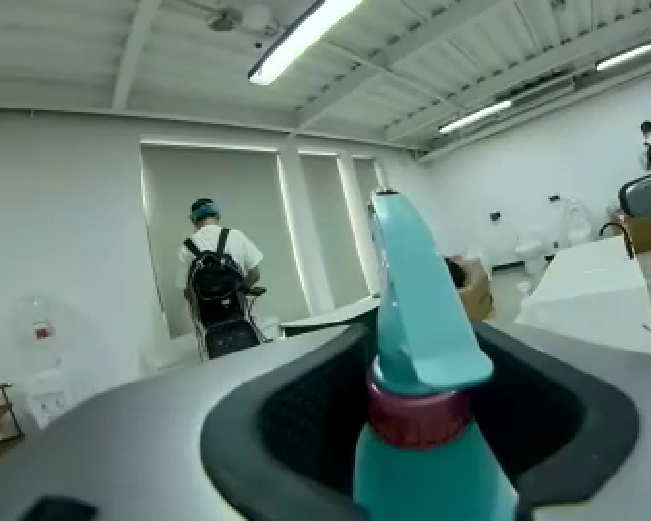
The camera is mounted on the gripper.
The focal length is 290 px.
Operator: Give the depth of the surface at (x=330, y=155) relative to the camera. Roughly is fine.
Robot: 395 cm
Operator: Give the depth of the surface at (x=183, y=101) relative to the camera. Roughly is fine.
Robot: 240 cm
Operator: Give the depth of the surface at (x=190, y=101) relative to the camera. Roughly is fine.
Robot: 244 cm
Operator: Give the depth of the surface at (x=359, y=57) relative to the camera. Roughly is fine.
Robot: 192 cm
